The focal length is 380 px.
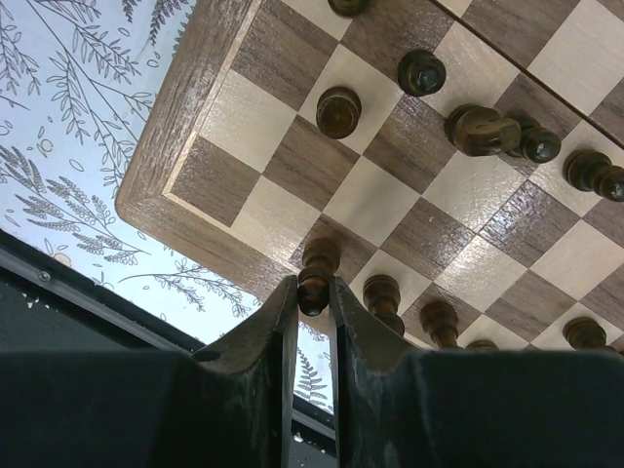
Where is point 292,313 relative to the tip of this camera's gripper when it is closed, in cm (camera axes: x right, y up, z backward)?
(-0.5, -0.2, 3.9)

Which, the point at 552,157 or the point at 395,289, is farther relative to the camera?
the point at 395,289

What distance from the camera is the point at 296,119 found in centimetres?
15.2

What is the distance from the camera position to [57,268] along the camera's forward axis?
239 millimetres

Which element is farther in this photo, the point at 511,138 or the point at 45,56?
the point at 45,56

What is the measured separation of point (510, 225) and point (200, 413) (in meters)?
0.159

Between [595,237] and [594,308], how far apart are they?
3.8cm

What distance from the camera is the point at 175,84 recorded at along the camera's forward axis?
0.494 ft

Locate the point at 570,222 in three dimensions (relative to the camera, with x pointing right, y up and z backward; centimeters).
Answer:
(10.8, 0.6, -16.0)

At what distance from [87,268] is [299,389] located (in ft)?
0.487

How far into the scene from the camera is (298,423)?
263mm

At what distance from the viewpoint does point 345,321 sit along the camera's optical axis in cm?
9.7

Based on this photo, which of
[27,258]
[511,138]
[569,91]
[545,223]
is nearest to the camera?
[511,138]

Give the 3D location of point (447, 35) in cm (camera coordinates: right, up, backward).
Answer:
(4.7, 7.2, -13.5)

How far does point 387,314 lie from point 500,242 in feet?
0.197

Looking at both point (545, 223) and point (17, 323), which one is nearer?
point (545, 223)

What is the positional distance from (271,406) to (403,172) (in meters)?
0.117

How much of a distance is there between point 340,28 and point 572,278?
14.6 centimetres

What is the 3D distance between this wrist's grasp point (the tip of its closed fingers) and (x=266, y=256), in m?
0.039

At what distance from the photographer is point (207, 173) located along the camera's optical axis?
16.4 centimetres

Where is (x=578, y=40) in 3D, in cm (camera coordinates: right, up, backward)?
(9.2, 7.0, -13.3)

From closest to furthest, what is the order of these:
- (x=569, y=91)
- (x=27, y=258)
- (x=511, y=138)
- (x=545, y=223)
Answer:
(x=511, y=138), (x=569, y=91), (x=545, y=223), (x=27, y=258)

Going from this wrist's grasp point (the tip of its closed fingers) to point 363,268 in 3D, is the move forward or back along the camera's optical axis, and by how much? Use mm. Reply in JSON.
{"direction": "forward", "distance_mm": 29}

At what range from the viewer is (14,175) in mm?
200

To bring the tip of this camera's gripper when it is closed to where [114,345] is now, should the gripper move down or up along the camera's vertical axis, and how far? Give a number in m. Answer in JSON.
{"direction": "down", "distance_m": 0.049}

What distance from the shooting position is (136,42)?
168mm

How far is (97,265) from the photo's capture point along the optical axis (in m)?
0.219
